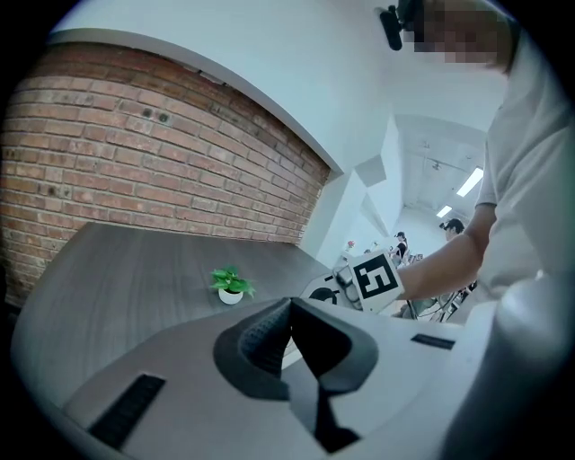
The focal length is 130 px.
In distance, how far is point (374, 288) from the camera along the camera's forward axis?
0.533ft

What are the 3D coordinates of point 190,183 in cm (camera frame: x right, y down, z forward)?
(-40.6, -19.1, 47.9)

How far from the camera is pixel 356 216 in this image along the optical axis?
119.8 cm

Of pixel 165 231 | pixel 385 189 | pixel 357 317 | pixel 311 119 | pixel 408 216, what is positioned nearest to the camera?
pixel 357 317

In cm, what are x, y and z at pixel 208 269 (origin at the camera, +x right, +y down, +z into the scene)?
(-25.9, 13.1, 40.2)

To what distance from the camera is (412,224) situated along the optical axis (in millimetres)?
3539

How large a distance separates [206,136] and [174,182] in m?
0.228

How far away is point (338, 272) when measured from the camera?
0.683 ft

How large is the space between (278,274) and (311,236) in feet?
1.847

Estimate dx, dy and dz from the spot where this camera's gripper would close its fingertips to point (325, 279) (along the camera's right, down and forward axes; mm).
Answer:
(62, 39, 126)

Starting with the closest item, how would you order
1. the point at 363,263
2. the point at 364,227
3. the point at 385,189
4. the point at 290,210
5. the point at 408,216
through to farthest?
the point at 363,263
the point at 290,210
the point at 385,189
the point at 364,227
the point at 408,216

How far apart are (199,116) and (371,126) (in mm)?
1096

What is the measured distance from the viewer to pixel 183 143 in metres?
0.399

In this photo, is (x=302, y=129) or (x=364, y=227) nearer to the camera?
(x=302, y=129)

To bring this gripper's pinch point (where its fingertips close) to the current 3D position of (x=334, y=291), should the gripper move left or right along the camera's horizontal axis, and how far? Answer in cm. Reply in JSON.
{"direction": "right", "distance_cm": 7.4}

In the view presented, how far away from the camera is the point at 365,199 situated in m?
1.474

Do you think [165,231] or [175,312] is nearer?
[175,312]

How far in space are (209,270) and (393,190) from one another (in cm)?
295.0

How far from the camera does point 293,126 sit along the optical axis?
573 millimetres

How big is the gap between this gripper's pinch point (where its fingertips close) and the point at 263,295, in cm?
33.8

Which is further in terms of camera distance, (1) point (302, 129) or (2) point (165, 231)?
(1) point (302, 129)

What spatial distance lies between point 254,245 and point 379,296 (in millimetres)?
666

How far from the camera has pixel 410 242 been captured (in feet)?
11.535

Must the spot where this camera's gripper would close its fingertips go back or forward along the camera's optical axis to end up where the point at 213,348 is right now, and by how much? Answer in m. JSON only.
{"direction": "back", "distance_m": 0.069}

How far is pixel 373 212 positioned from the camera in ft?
6.322

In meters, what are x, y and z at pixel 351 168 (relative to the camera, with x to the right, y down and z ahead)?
(0.463, -0.442, 0.882)

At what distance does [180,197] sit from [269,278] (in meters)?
0.495
